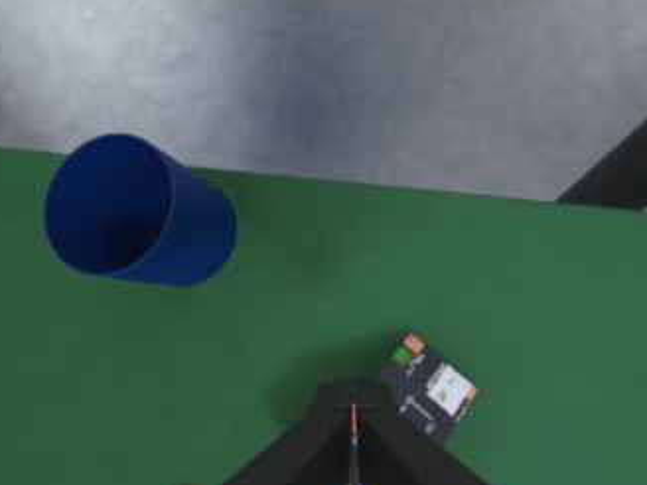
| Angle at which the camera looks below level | 72° |
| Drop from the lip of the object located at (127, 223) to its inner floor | 6 centimeters |
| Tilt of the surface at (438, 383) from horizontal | 35° |
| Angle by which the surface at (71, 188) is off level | 90° |
